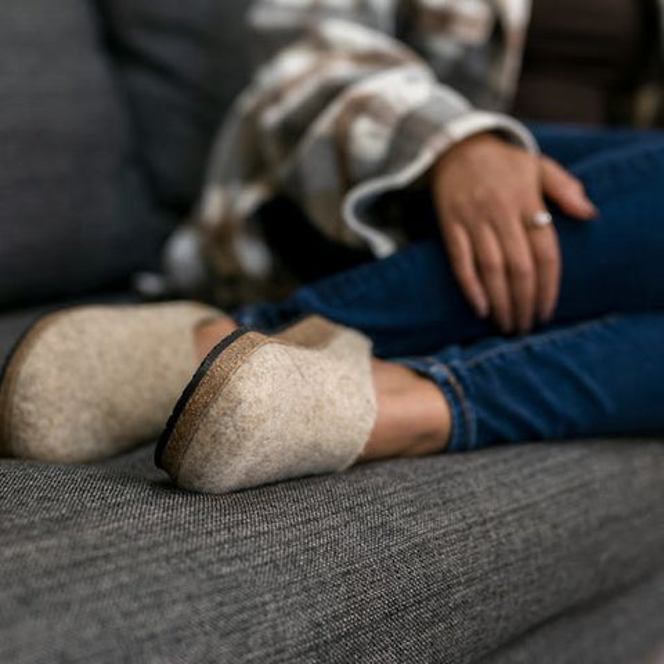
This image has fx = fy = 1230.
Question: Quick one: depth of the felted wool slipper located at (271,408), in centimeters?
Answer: About 78.3 cm.

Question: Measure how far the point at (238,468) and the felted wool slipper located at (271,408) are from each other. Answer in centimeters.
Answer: About 4.4 cm.

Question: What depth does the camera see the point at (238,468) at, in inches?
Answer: About 31.0 in.

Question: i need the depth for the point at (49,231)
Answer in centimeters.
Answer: About 114.0 cm.

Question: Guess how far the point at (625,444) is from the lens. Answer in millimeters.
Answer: About 1036 mm.

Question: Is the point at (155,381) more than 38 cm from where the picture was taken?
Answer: Yes.

